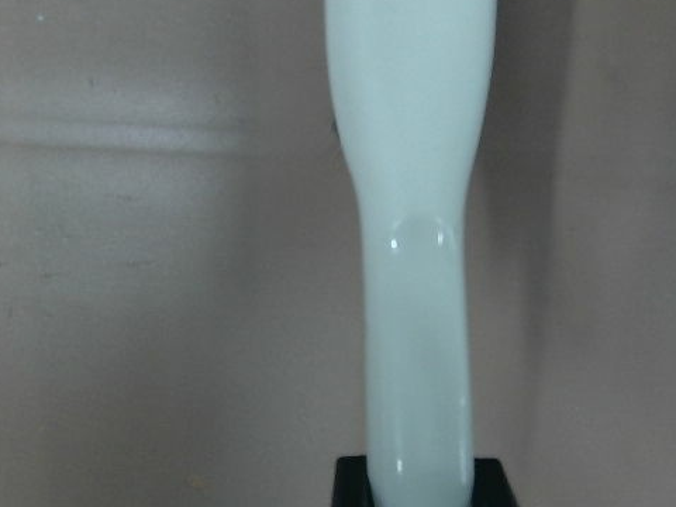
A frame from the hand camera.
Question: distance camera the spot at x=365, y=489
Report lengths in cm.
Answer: 14.0 centimeters

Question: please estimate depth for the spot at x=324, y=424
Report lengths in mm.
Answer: 283 millimeters

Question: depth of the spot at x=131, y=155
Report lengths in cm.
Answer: 26.8 centimeters

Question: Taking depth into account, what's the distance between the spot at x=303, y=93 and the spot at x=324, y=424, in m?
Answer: 0.139 meters

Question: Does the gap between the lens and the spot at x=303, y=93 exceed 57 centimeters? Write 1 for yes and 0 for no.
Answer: 0

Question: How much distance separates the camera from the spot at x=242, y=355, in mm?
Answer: 280 millimeters

